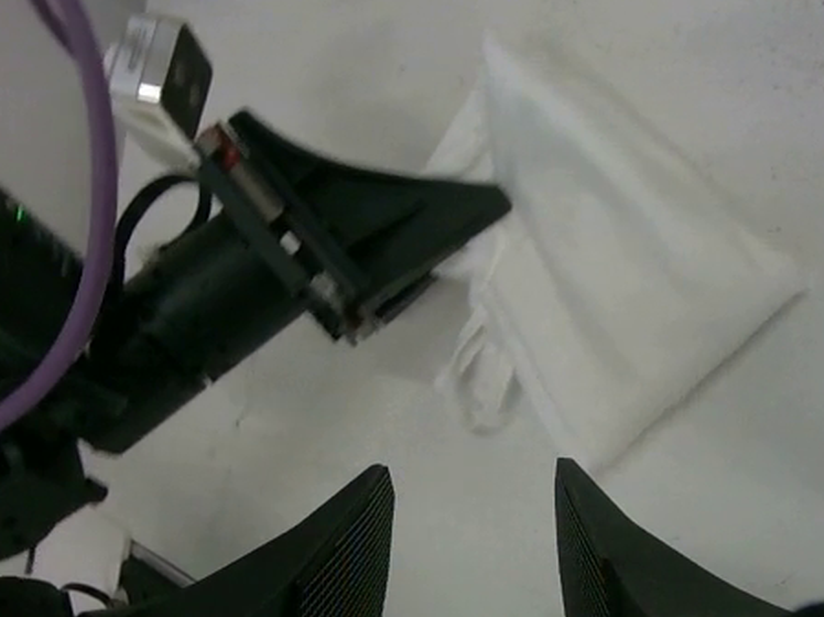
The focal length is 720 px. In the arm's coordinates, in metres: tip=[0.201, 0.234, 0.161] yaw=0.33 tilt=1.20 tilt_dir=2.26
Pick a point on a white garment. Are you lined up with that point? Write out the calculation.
White garment: at (621, 282)
Where the gripper would land if lowered vertically: (754, 493)
Error right in the image: about -0.047 m
Error up in the image: about 0.088 m
Image right, in the arm's axes = (cos(yaw), sin(yaw)) = (cos(0.33), sin(0.33)) = (0.946, 0.324)
Image up, in the arm's axes = (-sin(yaw), cos(yaw)) = (-0.324, 0.946)
Move = error right * image right + error up * image up = -0.047 * (0.946, 0.324) + 0.088 * (-0.324, 0.946) = (-0.073, 0.068) m
Target = tip + move = (0.201, 0.234) + (-0.073, 0.068) = (0.128, 0.302) m
Length of the move = sqrt((-0.073)^2 + 0.068^2) = 0.100 m
Lined up (within 0.02 m)? 0.100 >= 0.02, so no
